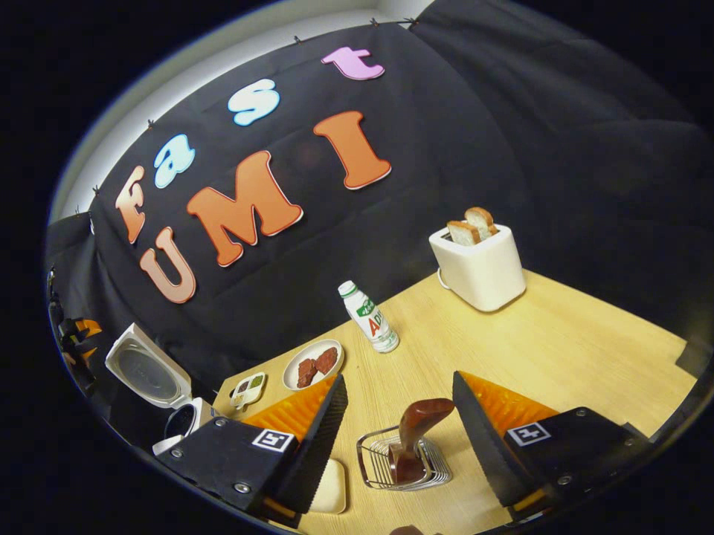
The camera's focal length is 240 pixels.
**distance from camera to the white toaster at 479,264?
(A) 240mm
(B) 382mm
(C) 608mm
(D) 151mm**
B

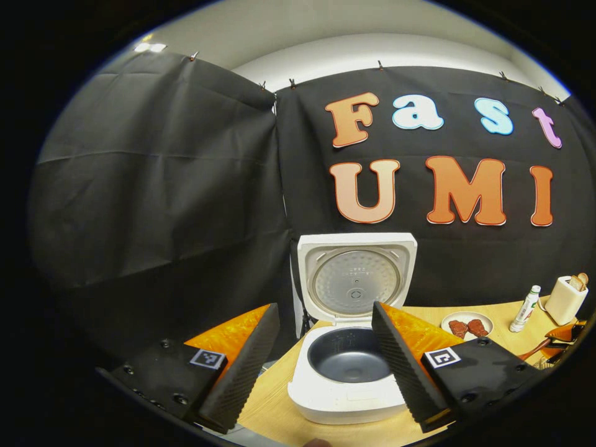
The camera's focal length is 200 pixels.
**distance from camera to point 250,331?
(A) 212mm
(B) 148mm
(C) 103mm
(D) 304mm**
C

